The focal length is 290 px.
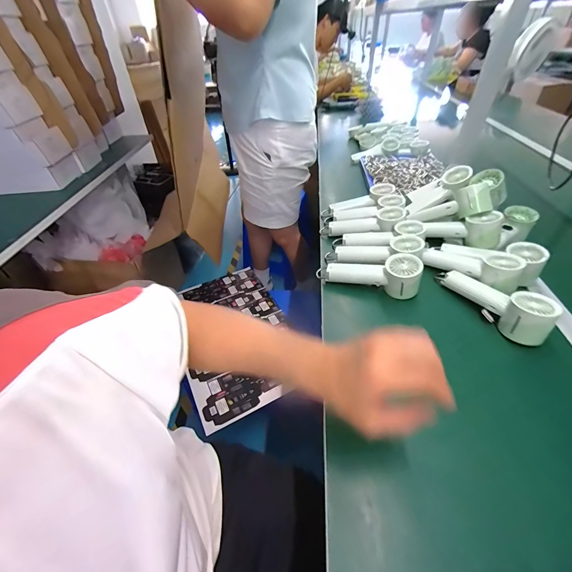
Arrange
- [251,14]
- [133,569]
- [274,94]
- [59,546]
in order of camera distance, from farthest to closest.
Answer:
1. [274,94]
2. [251,14]
3. [133,569]
4. [59,546]

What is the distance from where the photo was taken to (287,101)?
874 mm

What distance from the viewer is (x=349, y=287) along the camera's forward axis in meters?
0.592

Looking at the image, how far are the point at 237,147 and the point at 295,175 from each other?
9.19 inches

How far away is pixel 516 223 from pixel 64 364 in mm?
828

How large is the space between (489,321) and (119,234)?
1.626 metres

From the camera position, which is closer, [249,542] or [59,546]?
[59,546]

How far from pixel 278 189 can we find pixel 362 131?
1.822ft

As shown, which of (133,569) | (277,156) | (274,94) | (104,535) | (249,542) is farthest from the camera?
(277,156)

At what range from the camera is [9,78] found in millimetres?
832

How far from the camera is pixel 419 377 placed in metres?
0.276

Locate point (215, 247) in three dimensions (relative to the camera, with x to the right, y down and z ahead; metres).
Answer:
(-0.329, -0.179, 1.332)

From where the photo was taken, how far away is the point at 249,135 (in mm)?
956

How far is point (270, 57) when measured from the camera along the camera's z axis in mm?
770

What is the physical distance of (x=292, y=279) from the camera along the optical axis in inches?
67.33

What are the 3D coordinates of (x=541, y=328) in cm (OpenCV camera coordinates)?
(38.9, 6.5, 43.7)

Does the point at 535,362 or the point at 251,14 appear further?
the point at 251,14

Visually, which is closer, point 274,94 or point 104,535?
point 104,535

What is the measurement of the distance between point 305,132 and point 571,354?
0.894 meters

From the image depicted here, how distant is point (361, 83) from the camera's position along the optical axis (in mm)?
2375

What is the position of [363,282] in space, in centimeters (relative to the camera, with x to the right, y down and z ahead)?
(15.6, -0.6, 57.4)

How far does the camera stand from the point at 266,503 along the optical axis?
464 mm

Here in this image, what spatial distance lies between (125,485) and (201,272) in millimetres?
1990
